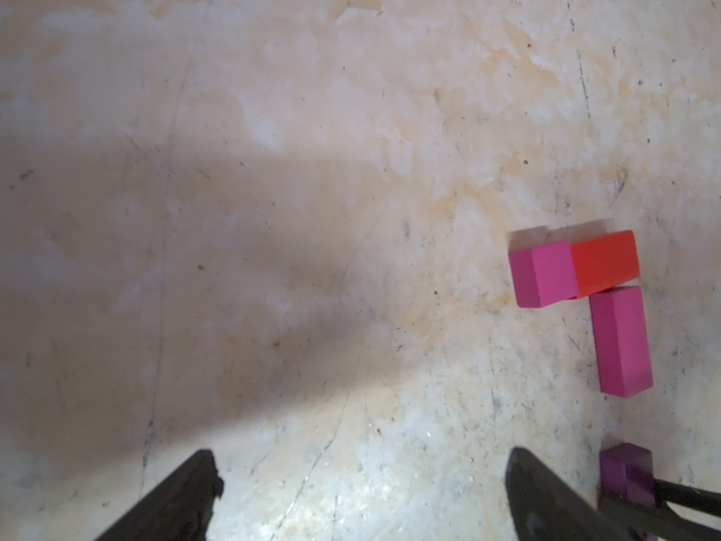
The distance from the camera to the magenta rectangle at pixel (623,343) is 19.4 cm.
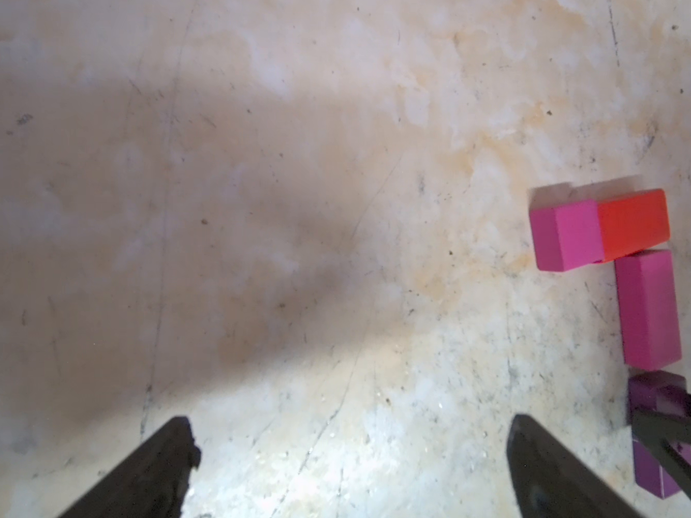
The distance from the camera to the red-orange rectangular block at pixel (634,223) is 18.8 cm.
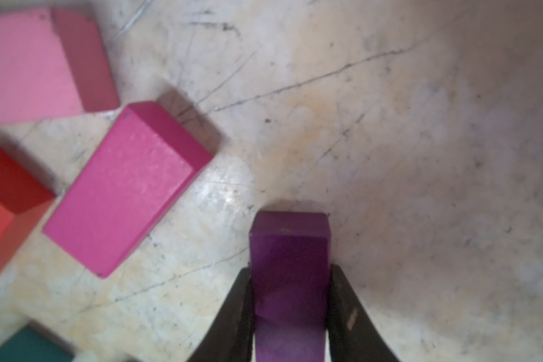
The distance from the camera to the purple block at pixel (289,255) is 8.0 cm.
